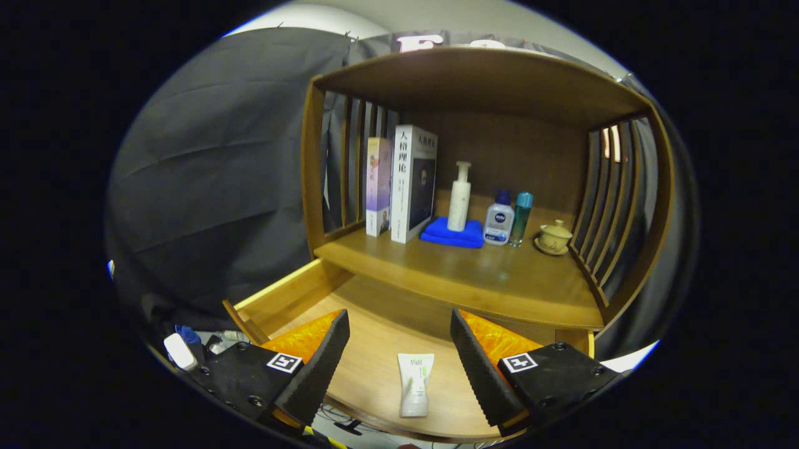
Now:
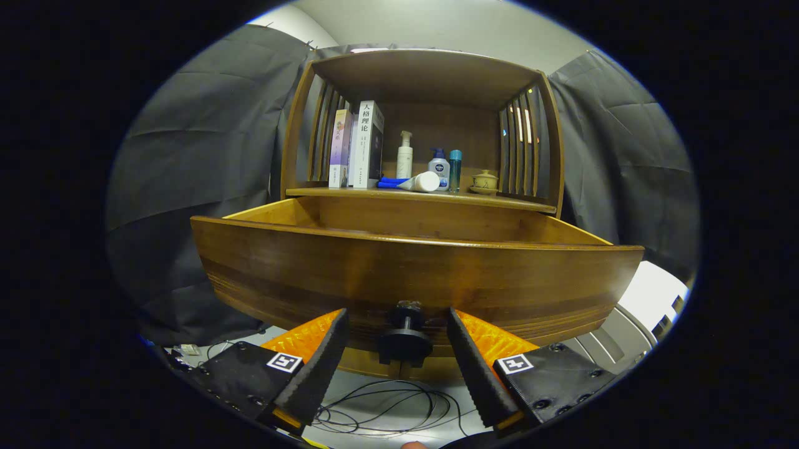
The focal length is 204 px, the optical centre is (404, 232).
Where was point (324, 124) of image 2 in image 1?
[357, 151]
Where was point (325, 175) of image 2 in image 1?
[363, 217]
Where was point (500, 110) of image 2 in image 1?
[591, 131]
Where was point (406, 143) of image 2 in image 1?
[462, 177]
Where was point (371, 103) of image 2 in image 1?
[409, 130]
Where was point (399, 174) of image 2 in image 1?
[451, 220]
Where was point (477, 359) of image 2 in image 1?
on the gripper
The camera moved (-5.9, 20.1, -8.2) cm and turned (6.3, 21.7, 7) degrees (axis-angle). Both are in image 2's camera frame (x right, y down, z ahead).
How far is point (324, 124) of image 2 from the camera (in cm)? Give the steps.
In image 1: (357, 151)
Lens distortion: too large to triangulate
Depth ≈ 44.1 cm
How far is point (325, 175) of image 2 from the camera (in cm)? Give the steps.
In image 1: (363, 217)
Lens distortion: too large to triangulate
Depth ≈ 49.8 cm
